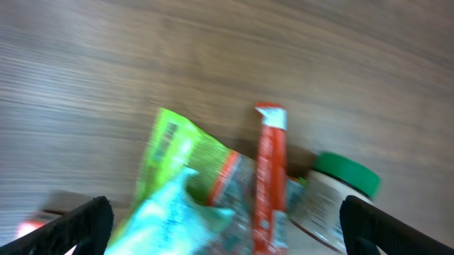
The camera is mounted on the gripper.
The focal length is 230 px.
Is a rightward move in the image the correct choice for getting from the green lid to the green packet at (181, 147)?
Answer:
no
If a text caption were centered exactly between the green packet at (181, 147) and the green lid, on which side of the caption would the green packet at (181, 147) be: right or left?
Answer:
left
